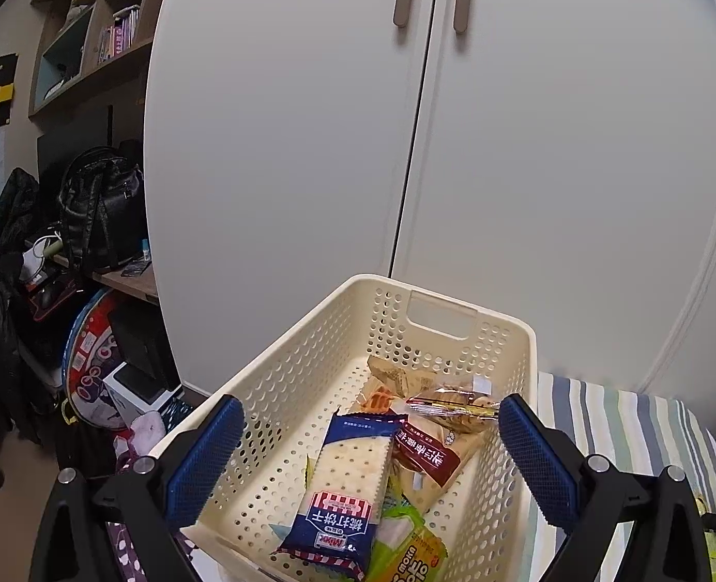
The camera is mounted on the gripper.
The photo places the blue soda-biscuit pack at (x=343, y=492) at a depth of 6.3 inches.
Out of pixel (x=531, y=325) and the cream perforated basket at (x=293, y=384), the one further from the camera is pixel (x=531, y=325).
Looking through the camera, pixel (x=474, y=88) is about 10.4 inches away.
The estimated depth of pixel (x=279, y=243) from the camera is 16.2 inches.
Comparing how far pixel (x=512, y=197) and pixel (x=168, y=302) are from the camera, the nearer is pixel (x=512, y=197).
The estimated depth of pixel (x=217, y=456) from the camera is 3.2 inches.
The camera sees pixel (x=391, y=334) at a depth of 13.5 inches.
